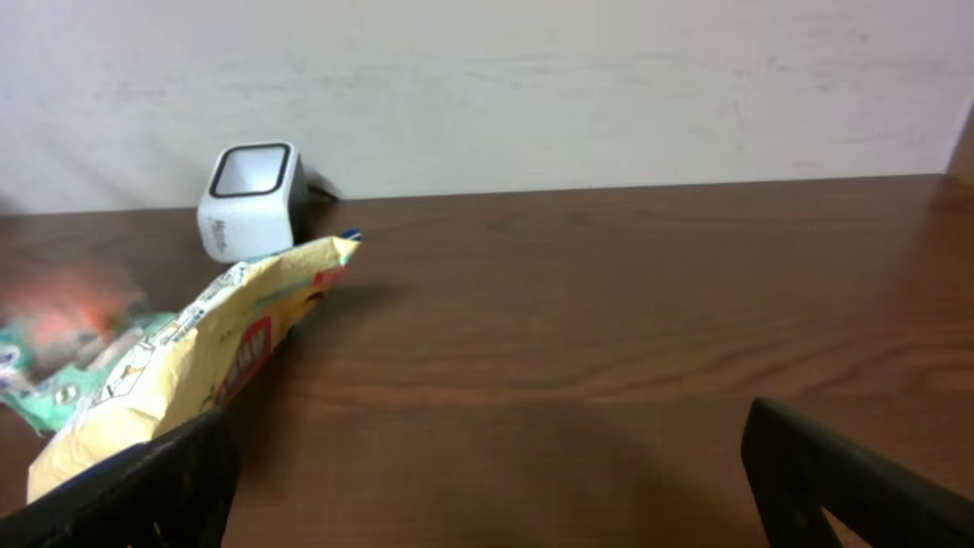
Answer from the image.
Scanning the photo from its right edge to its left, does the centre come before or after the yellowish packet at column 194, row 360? before
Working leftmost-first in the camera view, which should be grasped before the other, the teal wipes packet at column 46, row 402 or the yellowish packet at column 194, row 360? the teal wipes packet
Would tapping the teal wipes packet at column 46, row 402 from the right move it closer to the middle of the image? no
